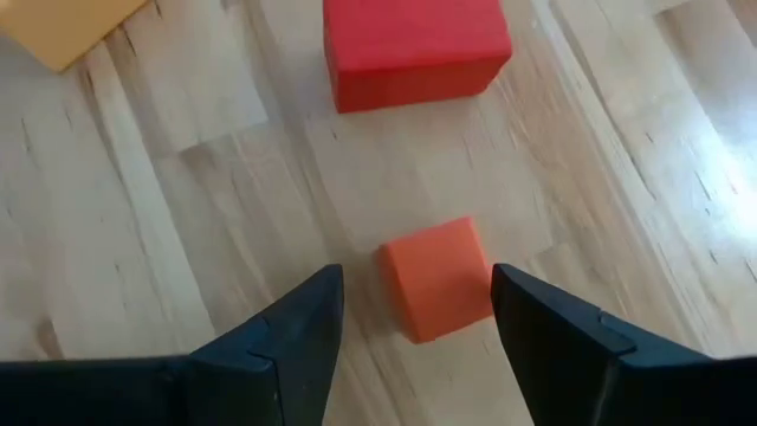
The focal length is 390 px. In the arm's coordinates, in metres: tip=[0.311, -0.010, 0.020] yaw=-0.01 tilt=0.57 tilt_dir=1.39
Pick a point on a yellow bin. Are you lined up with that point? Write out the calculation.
Yellow bin: at (56, 27)
Spot straight below the gripper: (422, 280)
Offset right in the picture: about -0.118 m
Offset up in the picture: about 0.080 m
Picture right, in the arm's axes = (cos(yaw), sin(yaw)) = (cos(-0.01), sin(-0.01)) = (1.000, -0.010)
Picture up, in the arm's axes = (-sin(yaw), cos(yaw)) = (0.010, 1.000)
Move = offset right * picture right + offset up * picture up = -0.118 * (1.000, -0.010) + 0.080 * (0.010, 1.000) = (-0.117, 0.081) m
Goal = tip + move = (0.311, -0.010) + (-0.117, 0.081) = (0.194, 0.071) m
Length of the move = sqrt((-0.117)^2 + 0.081^2) = 0.142 m
Lined up (within 0.02 m)? 0.142 >= 0.02, so no
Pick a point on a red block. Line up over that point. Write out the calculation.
Red block: at (419, 51)
Spot straight below the gripper: (422, 280)
Offset right in the picture: about 0.000 m
Offset up in the picture: about 0.072 m
Picture right, in the arm's axes = (cos(yaw), sin(yaw)) = (cos(-0.01), sin(-0.01)) = (1.000, -0.010)
Picture up, in the arm's axes = (-sin(yaw), cos(yaw)) = (0.010, 1.000)
Move = offset right * picture right + offset up * picture up = 0.000 * (1.000, -0.010) + 0.072 * (0.010, 1.000) = (0.001, 0.072) m
Goal = tip + move = (0.311, -0.010) + (0.001, 0.072) = (0.312, 0.062) m
Length of the move = sqrt(0.001^2 + 0.072^2) = 0.072 m
Lined up before moving (within 0.02 m)? 0.072 >= 0.02, so no
